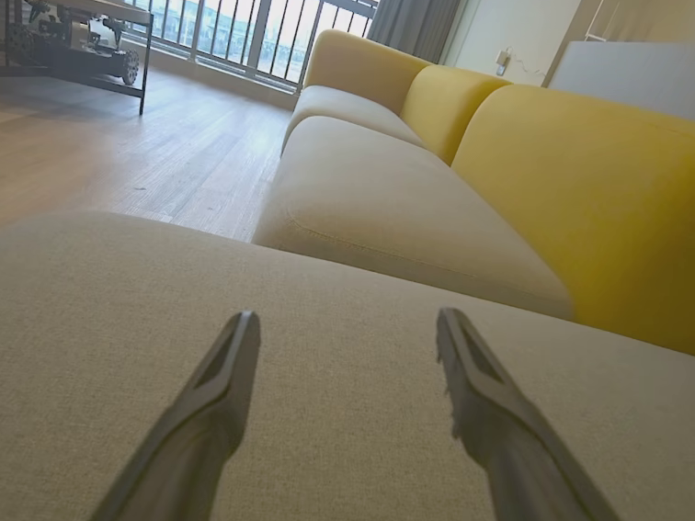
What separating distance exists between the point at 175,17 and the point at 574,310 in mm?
3936

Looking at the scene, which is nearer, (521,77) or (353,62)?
(521,77)

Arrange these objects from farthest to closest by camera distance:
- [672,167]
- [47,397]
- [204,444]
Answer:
[672,167] > [47,397] > [204,444]

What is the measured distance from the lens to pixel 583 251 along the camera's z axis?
0.89 meters

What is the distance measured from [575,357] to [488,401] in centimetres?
44.7

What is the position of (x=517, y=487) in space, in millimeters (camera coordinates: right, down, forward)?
(25, 34, 64)

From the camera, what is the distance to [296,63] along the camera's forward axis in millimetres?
3844

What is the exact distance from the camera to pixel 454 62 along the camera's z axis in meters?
3.19

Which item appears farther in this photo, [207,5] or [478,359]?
[207,5]

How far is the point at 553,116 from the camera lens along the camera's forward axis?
1179 mm

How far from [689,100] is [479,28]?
203.7cm

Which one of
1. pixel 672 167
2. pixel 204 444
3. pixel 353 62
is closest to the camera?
pixel 204 444

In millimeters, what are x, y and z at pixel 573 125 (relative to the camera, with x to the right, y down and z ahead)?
(536, -320, 1077)

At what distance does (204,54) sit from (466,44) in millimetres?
2120

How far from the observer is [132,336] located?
11.92 inches

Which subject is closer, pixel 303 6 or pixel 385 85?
pixel 385 85

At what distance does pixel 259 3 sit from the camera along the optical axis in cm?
366.7

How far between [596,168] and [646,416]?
2.181 ft

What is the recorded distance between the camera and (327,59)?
9.383 feet

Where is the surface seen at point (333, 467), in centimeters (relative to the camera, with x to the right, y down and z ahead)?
(-0.8, 12.0, 25.3)

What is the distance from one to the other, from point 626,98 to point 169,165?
5.226 feet

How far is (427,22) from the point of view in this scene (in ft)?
11.70

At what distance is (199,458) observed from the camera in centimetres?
6.8
